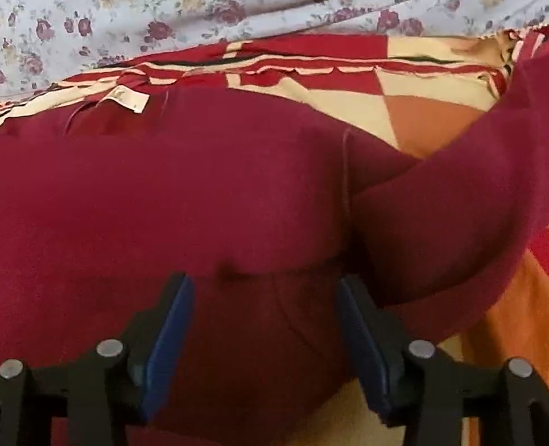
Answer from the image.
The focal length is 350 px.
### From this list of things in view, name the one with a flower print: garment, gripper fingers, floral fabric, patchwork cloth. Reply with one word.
Fabric

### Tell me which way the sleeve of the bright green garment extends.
The garment is maroon rather than bright green, and its sleeve extends to the right and upward.

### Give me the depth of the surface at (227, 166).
About 6.8 in.

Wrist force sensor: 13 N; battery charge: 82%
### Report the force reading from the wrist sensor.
The wrist force sensor reads 13 N.

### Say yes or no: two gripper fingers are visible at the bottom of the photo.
Yes, two gripper fingers are visible at the bottom.

